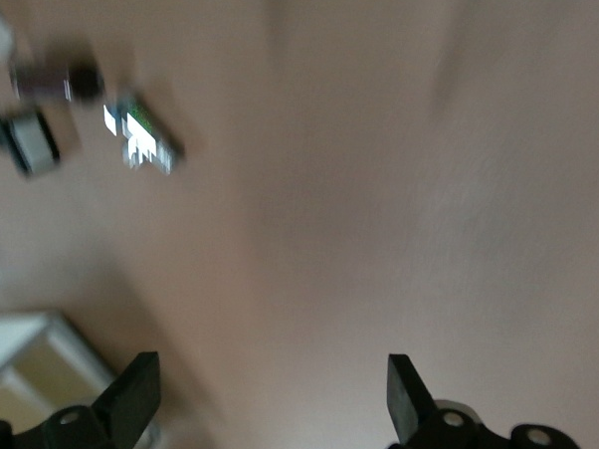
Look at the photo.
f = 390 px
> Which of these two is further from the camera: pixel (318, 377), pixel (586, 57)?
pixel (318, 377)
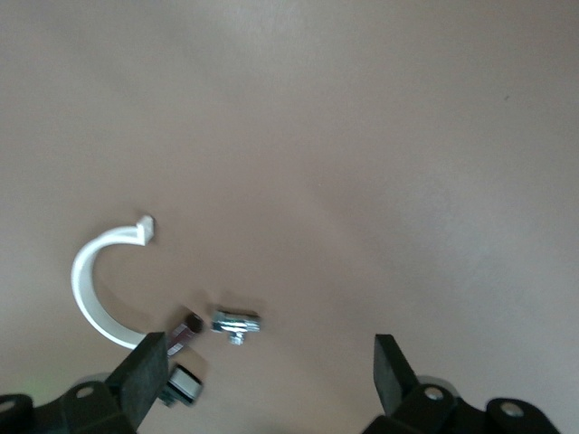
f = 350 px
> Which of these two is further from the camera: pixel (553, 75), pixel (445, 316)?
pixel (445, 316)
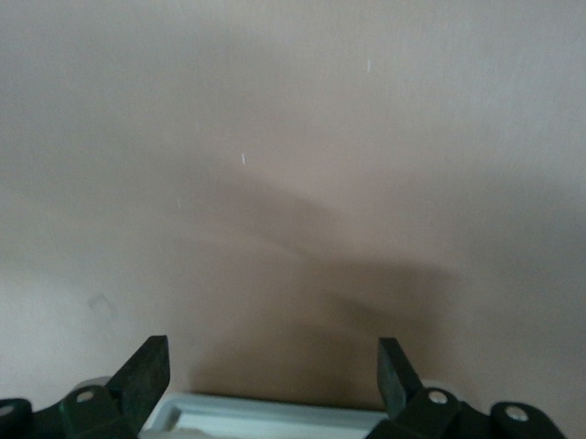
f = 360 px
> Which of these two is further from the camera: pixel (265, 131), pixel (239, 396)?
pixel (239, 396)
